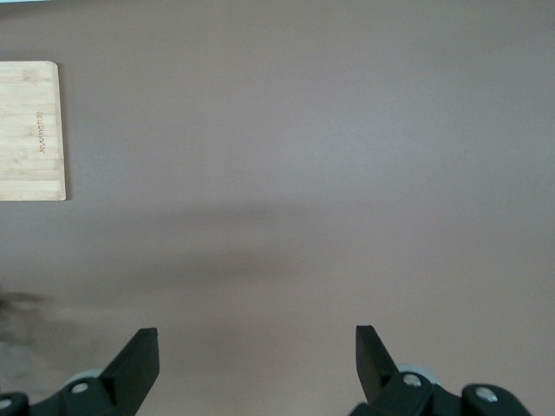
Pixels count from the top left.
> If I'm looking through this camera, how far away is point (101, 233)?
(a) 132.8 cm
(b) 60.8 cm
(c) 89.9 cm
(b)
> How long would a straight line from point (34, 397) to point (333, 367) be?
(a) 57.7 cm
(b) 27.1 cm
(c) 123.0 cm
(a)
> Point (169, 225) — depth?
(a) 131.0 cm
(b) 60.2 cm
(b)
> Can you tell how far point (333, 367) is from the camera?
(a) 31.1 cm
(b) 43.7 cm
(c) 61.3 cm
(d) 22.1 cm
(c)
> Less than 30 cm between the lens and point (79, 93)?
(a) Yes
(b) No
(b)
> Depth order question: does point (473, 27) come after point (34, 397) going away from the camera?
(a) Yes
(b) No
(b)
